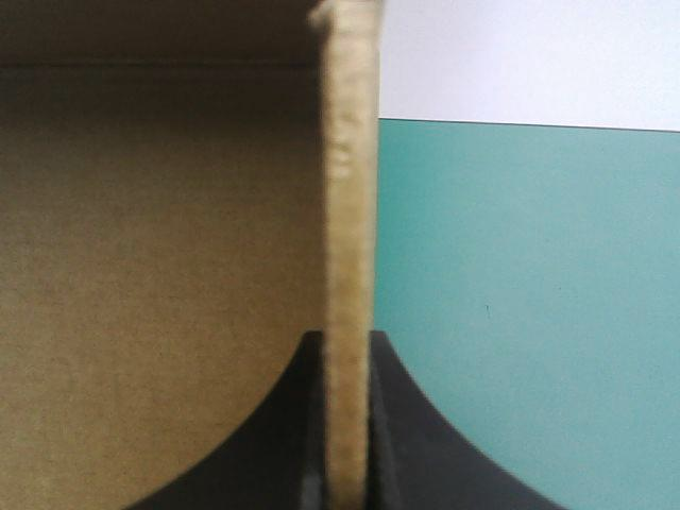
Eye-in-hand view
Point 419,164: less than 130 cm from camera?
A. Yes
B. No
A
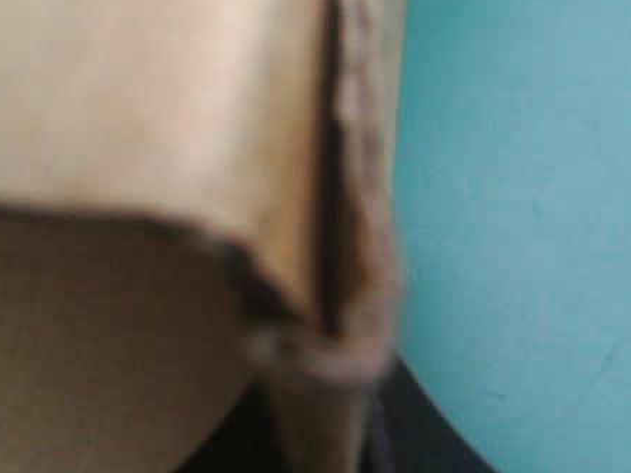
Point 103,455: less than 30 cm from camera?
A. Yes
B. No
A
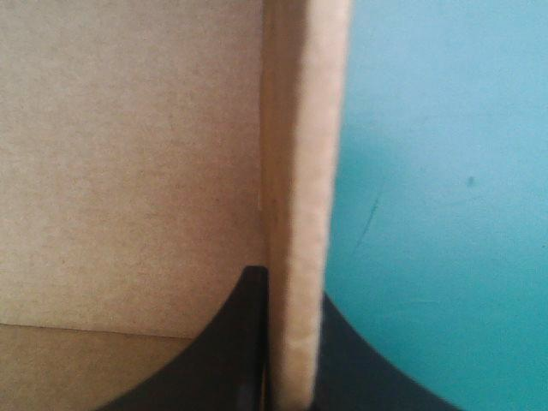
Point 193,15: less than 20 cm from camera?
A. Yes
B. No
A
